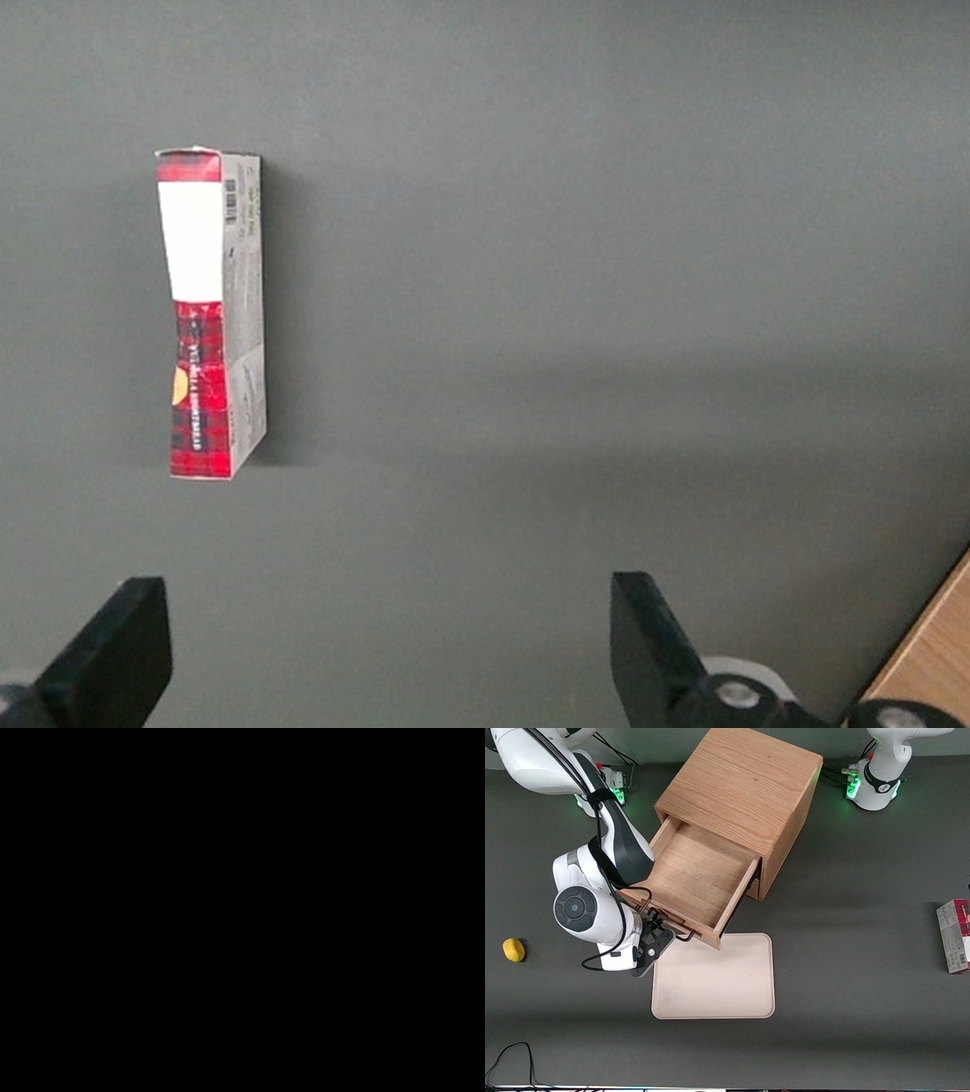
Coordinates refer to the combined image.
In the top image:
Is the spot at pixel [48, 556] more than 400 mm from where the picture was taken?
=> Yes
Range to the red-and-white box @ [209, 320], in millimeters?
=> I'd estimate 440 mm.
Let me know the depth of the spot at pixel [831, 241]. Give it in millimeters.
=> The spot at pixel [831, 241] sits about 554 mm away.
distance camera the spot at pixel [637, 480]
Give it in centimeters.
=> About 59.1 cm from the camera.
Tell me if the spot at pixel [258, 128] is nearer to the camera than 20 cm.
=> No
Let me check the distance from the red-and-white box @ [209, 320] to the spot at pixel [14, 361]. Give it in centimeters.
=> ~20.8 cm
